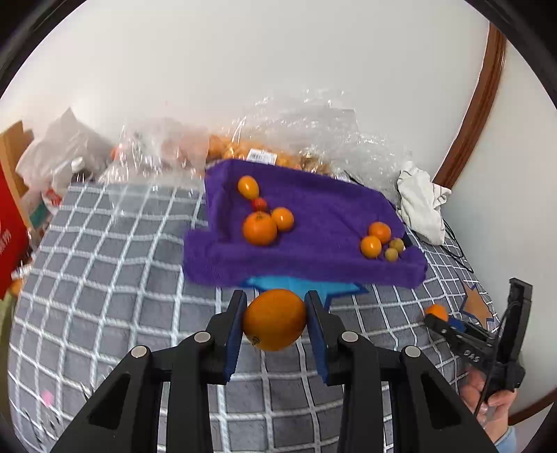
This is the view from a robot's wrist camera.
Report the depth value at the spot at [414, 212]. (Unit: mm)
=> 404mm
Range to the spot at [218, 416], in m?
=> 0.131m
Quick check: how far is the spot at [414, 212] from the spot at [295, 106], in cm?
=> 35.2cm
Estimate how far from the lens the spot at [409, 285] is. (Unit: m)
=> 0.290m
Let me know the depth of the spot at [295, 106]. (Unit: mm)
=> 397mm
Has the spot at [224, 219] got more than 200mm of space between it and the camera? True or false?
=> True
